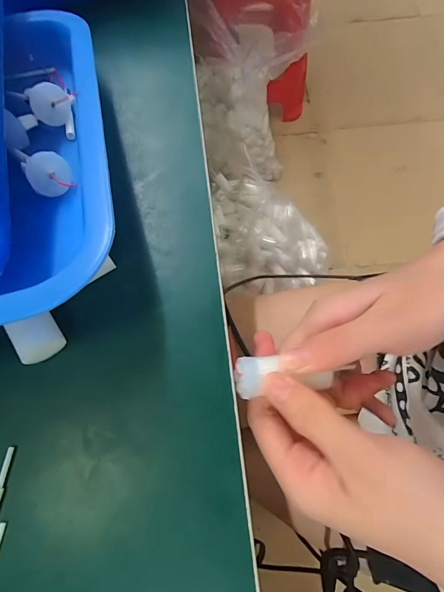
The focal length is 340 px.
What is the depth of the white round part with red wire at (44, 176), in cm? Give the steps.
Opposite edges: (12, 149), (75, 186)
Physical size ≈ 3.7 cm
Apparent size = √((75 − 12)² + (186 − 149)²) = 73 px
Depth = focal length × physical size / apparent size = 340 × 3.7 / 73 = 17.2 cm
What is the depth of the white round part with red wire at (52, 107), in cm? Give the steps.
Opposite edges: (26, 97), (74, 97)
Physical size ≈ 2.7 cm
Apparent size = 74 − 26 = 48 px
Depth = focal length × physical size / apparent size = 340 × 2.7 / 48 = 19.1 cm
